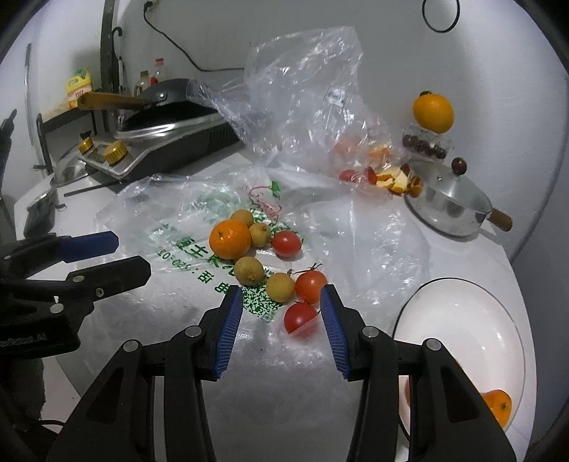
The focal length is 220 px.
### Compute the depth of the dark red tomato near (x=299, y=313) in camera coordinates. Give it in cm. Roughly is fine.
Approximately 15 centimetres.

